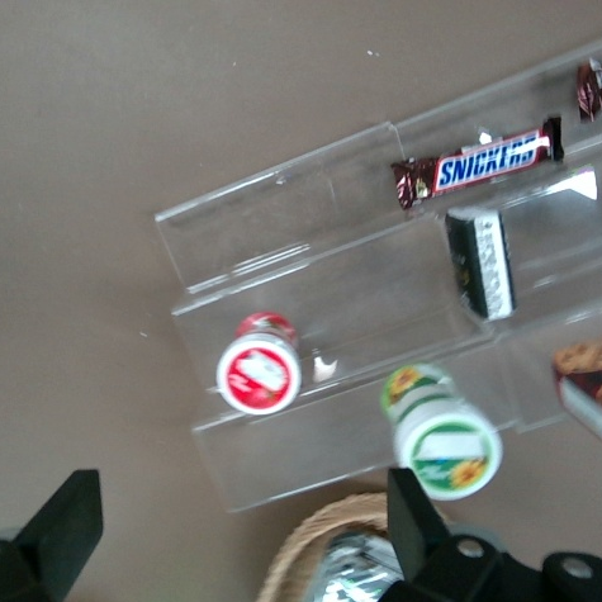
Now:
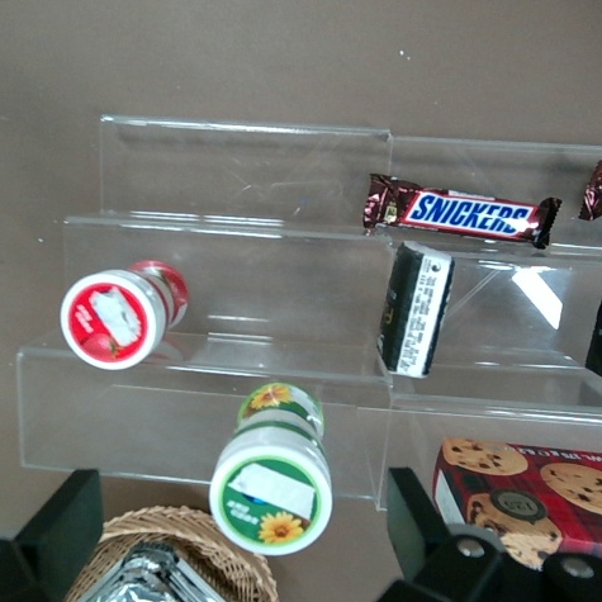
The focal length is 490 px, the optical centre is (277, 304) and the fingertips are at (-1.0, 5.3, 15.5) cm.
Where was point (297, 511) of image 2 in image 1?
[474, 454]
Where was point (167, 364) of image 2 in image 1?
[307, 390]
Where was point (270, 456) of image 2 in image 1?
[435, 425]
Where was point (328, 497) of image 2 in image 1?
[493, 434]
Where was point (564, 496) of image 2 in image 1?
out of view
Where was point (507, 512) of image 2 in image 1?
out of view
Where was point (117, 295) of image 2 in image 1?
[257, 355]
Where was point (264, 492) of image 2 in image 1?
[444, 452]
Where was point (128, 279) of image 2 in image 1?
[259, 339]
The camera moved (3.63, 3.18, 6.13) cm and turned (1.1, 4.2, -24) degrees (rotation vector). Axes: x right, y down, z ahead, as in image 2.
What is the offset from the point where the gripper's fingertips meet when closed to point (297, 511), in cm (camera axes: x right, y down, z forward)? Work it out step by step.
In image 1: (474, 454)
Lens distortion: small
With the camera's turn undone = (474, 454) rotated by (-1.1, -4.2, 24) degrees = (358, 520)
Parallax in x = 358 - 297 = 61 px
Pixels from centre = 358 - 277 = 81 px
Depth = (focal length · move right - pixels from centre · move ahead) / parallax = (490 · 3.63 - 81 · 6.13) / 61 = (1778.7 - 496.53) / 61 = 1282.17 / 61 = 21.0 cm
Right of the camera = (x - centre x) · depth / focal length = (297 - 277) · 21.0 / 490 = 0.9 cm
Down from the camera = (y - centre y) · depth / focal length = (511 - 304) · 21.0 / 490 = 8.9 cm
From the fingertips = (right, down, depth) - fingertips = (0.9, 8.9, 21.0) - (-1.0, 5.3, 15.5) = (1.9, 3.6, 5.5) cm
Between the fingers? no
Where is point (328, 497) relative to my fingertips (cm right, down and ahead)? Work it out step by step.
In image 1: (493, 434)
Lens distortion: small
With the camera's turn undone = (493, 434) rotated by (-1.1, -4.2, 24) degrees = (382, 509)
Parallax in x = 382 - 328 = 54 px
Pixels from centre = 382 - 277 = 105 px
Depth = (focal length · move right - pixels from centre · move ahead) / parallax = (490 · 3.63 - 105 · 6.13) / 54 = (1778.7 - 643.65) / 54 = 1135.05 / 54 = 21.0 cm
Right of the camera = (x - centre x) · depth / focal length = (328 - 277) · 21.0 / 490 = 2.2 cm
Down from the camera = (y - centre y) · depth / focal length = (497 - 304) · 21.0 / 490 = 8.3 cm
From the fingertips = (right, down, depth) - fingertips = (2.2, 8.3, 21.0) - (-1.0, 5.3, 15.5) = (3.2, 3.0, 5.5) cm
Between the fingers? no
